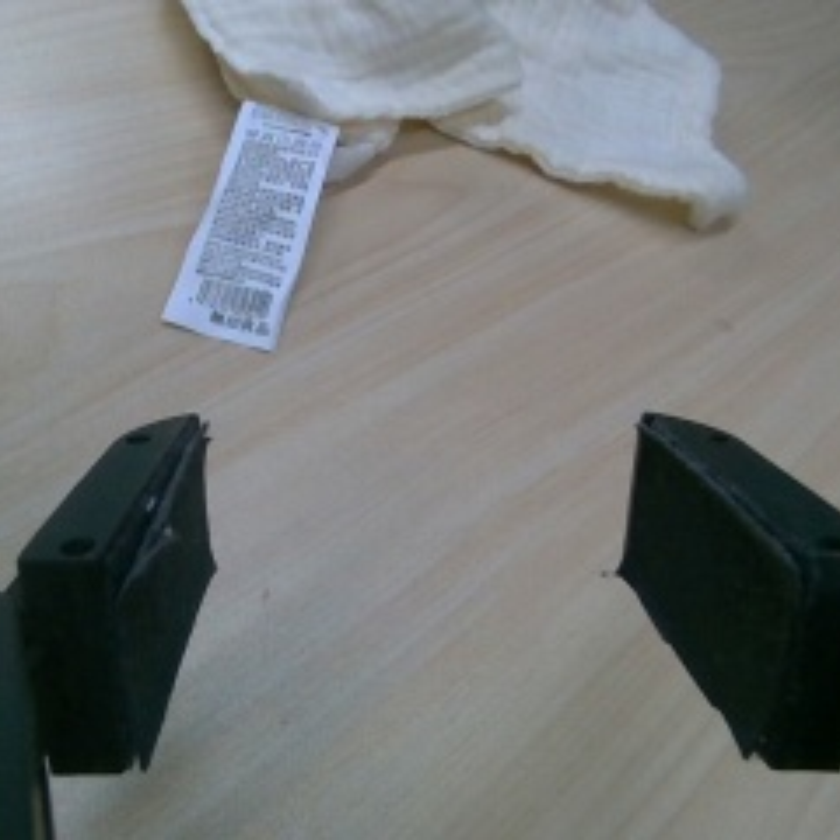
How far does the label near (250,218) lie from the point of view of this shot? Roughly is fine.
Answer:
Close to 21 centimetres.
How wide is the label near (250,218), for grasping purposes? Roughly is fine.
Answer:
Maybe 3 centimetres.
